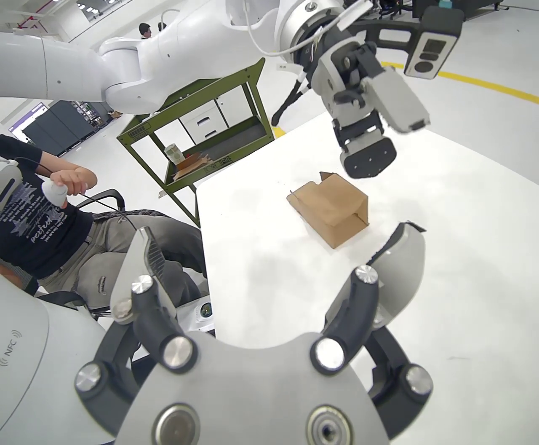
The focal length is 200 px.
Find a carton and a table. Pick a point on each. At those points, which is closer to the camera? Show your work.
Carton: at (333, 207), depth ≈ 33.0 cm
Table: at (455, 252), depth ≈ 27.7 cm
Compare the depths: 27.7 < 33.0
Answer: table
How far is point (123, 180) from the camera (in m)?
2.504
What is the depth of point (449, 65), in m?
1.531
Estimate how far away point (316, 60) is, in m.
0.188
